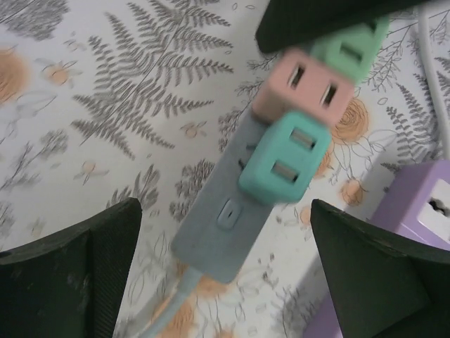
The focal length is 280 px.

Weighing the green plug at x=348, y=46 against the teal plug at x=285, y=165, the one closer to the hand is the teal plug.
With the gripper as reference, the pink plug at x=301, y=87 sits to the right.
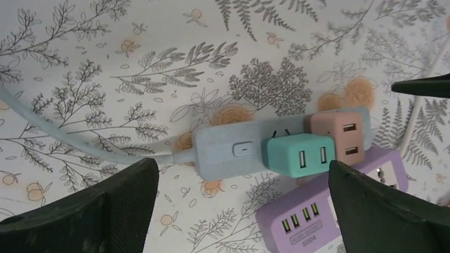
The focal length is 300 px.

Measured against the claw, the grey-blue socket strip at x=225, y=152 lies left.
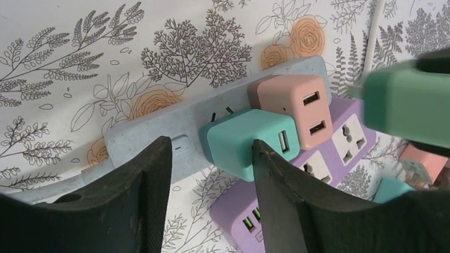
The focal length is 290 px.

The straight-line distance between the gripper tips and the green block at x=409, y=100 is 0.088 m.
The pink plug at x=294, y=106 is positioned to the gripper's right.
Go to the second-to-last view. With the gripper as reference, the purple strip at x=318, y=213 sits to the right.
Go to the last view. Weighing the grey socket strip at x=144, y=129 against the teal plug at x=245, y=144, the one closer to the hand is the teal plug.
